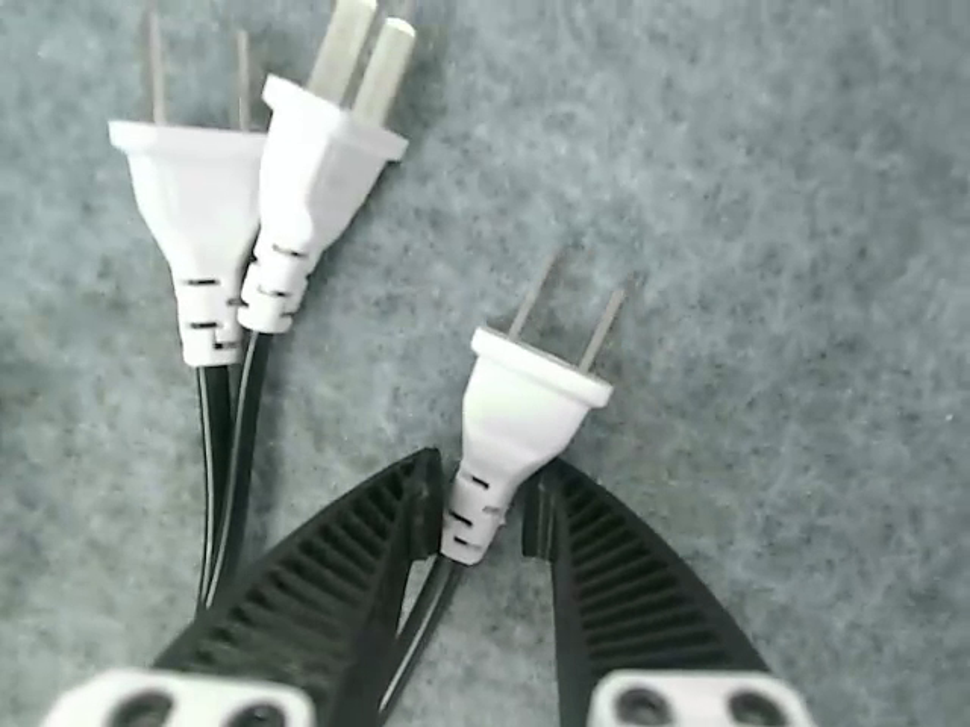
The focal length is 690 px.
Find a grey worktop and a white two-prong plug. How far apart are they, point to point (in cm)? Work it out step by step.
Grey worktop: pixel (788, 182), depth ≈ 12.5 cm
White two-prong plug: pixel (531, 400), depth ≈ 11.4 cm
Gap across the image ≈ 6.1 cm
Depth gap = 12.5 - 11.4 = 1.1 cm
Distance = √(gap across the image² + depth gap²) = √(6.1² + 1.1²) = 6.2 cm
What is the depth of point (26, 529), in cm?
13.2
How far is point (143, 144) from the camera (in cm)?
10.8
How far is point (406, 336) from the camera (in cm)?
12.7
